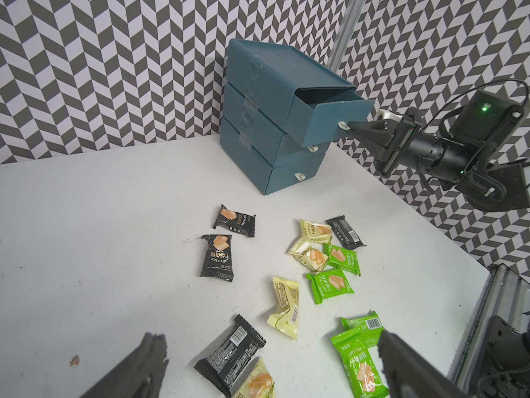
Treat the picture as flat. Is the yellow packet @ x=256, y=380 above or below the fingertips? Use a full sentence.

The yellow packet @ x=256, y=380 appears below the fingertips in the picture.

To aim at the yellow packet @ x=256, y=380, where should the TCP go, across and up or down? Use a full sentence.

Pointing the fingers straight at the yellow packet @ x=256, y=380 calls for a shift of 2 millimetres left and 226 millimetres down.

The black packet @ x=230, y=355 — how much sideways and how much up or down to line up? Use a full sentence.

Before approaching the black packet @ x=230, y=355, the arm must first move 36 millimetres left and 202 millimetres down.

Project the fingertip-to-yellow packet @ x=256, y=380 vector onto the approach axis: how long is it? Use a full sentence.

Projected onto the approach axis, the distance from the fingertips to the yellow packet @ x=256, y=380 comes to 101 millimetres.

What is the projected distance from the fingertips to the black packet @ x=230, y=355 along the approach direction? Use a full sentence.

Depth-wise, along the approach, the black packet @ x=230, y=355 lies in front of the fingers by 117 millimetres.

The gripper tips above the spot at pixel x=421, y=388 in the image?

Yes.

